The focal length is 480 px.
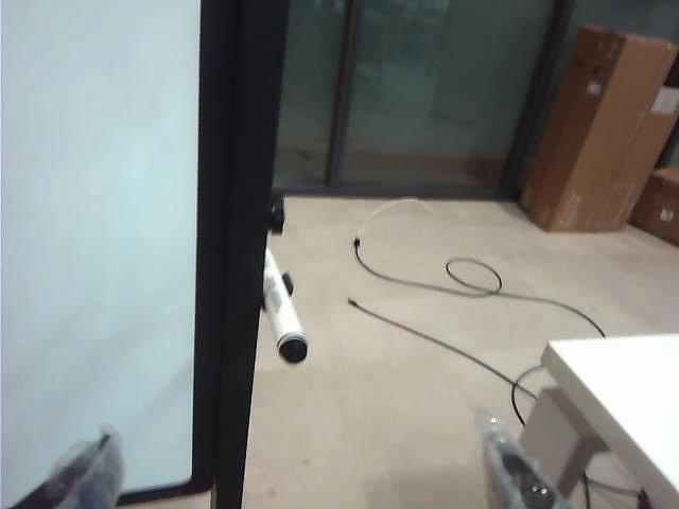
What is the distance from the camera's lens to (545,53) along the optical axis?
2477 mm

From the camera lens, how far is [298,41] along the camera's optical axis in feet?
6.909

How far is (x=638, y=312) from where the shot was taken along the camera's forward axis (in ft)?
6.713

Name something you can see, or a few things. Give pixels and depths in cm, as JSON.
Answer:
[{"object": "small black bracket", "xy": [277, 212], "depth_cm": 26.8}, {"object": "whiteboard stand leg", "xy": [281, 311], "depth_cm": 26.6}]

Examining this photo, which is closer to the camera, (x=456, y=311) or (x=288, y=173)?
(x=456, y=311)

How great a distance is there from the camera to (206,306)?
0.930 ft

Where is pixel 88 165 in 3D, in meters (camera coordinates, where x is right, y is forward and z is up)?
(-0.122, 0.230, 0.041)

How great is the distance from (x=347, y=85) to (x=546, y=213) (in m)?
1.326

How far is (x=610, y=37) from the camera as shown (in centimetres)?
229.5

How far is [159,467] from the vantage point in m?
0.340

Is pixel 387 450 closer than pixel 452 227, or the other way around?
pixel 387 450

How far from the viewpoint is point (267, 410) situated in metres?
1.260

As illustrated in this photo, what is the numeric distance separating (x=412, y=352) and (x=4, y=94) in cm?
145.7

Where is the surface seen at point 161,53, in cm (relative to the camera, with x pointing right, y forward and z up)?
(-8.1, 21.5, 8.8)

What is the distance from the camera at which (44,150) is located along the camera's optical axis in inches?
8.67

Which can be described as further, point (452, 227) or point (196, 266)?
point (452, 227)

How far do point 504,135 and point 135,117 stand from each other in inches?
107.15

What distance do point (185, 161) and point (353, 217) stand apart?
2.161m
